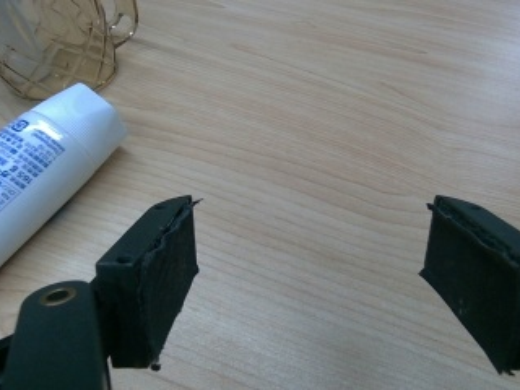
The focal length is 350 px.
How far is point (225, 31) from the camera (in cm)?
28.2
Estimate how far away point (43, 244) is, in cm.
15.9
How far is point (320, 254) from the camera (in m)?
0.163
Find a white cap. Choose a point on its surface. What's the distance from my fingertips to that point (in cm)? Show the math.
Where the fingertips would meet: at (308, 215), depth ≈ 11.2 cm
White cap: at (83, 116), depth ≈ 16.2 cm
Forward = object depth - fingertip depth = 16.2 - 11.2 = 5.0 cm
Right of the fingertips ≈ -10.0 cm
Down from the fingertips ≈ -4.3 cm
Total distance = √(forward² + right² + down²) = √(5.0² + (-10.0)² + (-4.3)²) = 12.0 cm
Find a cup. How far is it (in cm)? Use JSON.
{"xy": [47, 41], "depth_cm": 19.6}
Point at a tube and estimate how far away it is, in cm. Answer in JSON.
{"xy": [13, 181], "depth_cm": 14.2}
